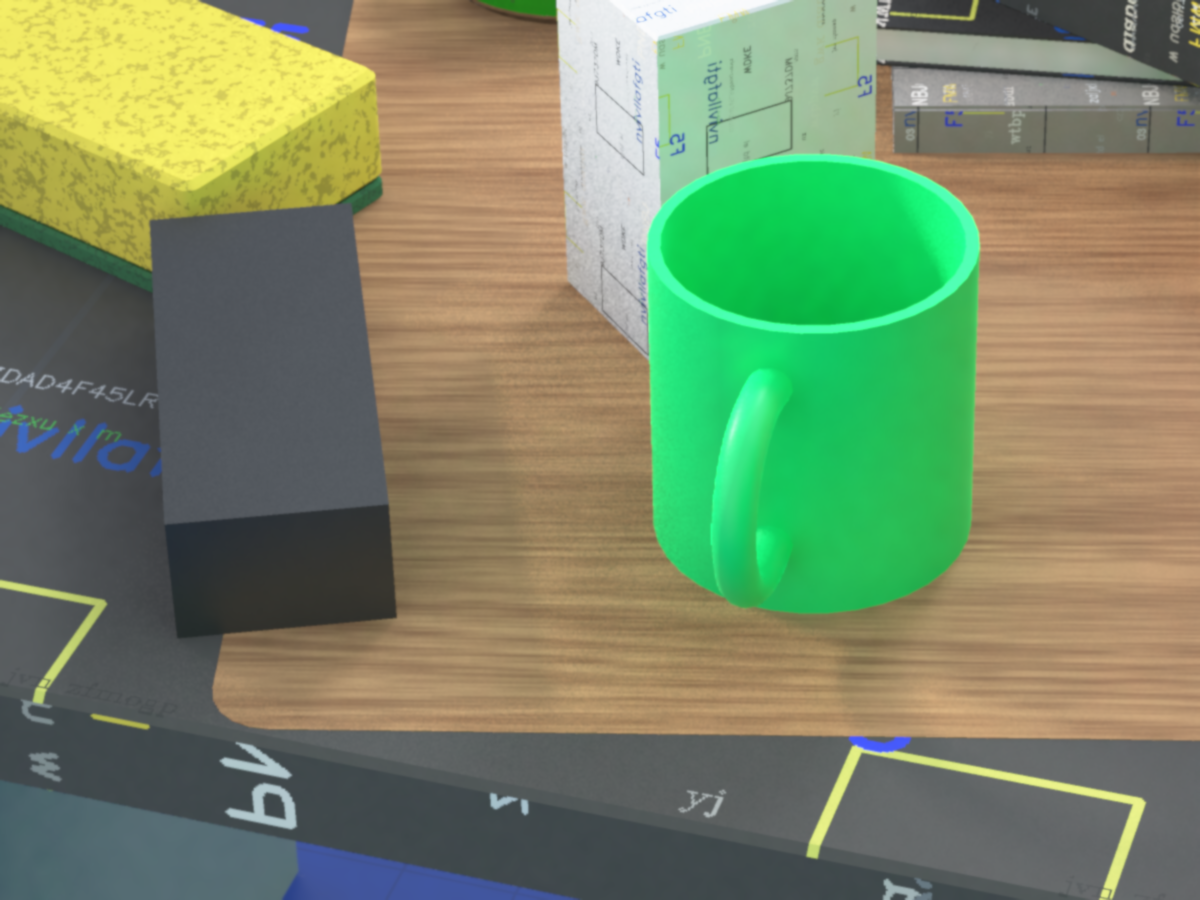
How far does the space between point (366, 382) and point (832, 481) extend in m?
0.119

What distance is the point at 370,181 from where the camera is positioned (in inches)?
43.13

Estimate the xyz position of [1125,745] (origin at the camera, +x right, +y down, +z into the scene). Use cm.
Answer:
(11.6, 6.5, 90.6)

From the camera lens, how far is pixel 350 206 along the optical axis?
1.035 m

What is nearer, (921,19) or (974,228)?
(974,228)

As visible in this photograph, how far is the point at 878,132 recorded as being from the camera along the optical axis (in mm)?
1121

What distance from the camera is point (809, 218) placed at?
38.20 inches

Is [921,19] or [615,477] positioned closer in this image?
[615,477]

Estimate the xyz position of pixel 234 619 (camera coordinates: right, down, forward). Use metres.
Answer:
(-0.084, 0.039, 0.945)

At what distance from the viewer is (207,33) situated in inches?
43.14

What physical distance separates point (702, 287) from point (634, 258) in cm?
5.5

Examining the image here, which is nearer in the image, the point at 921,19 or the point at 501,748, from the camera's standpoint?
the point at 501,748

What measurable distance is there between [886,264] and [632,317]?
3.40 inches

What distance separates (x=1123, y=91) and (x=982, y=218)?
0.058 meters

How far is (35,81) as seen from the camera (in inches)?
42.42

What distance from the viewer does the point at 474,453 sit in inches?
39.49

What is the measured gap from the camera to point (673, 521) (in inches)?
37.66

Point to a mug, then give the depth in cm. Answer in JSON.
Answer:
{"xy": [812, 408], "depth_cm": 91.4}
